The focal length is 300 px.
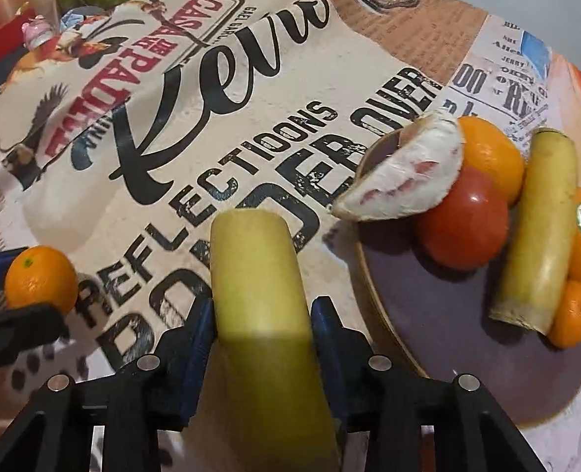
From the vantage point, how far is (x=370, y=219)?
10.7 centimetres

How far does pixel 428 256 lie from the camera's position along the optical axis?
0.142 metres

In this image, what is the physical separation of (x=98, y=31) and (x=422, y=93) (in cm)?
31.1

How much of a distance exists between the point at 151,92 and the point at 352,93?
152 millimetres

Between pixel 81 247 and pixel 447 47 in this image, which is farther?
pixel 447 47

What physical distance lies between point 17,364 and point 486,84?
427 mm

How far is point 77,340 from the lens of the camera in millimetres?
112

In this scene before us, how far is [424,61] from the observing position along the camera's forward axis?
25.4 cm

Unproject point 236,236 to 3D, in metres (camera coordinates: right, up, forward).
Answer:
(-0.021, 0.000, 0.116)

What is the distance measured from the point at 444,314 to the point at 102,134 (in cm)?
22.6

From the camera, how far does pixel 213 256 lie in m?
0.119

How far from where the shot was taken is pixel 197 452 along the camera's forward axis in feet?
0.318

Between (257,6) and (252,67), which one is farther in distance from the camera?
(257,6)

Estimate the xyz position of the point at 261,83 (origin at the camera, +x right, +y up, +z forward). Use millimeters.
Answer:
(-20, 117, 214)

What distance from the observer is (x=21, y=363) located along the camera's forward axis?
0.094 meters

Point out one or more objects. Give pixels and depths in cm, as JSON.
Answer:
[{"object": "pomelo wedge", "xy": [406, 176], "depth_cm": 9.9}, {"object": "tomato", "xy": [463, 226], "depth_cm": 11.4}, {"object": "dark plate", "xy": [440, 315], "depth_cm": 12.7}]

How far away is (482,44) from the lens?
0.887 feet
